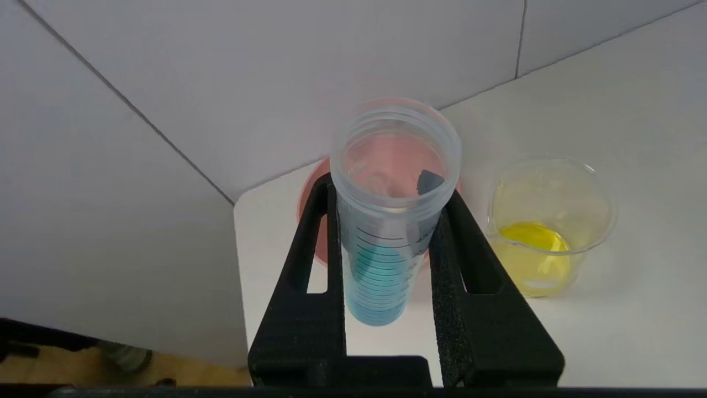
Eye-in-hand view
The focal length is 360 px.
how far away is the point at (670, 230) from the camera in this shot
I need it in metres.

Roughly 0.311 metres

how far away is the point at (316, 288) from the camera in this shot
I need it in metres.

Roughly 0.380 metres

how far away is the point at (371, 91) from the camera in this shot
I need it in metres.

Roughly 0.402 metres

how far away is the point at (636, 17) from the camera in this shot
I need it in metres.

Roughly 0.426 metres

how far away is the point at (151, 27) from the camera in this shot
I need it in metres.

Roughly 0.282 metres

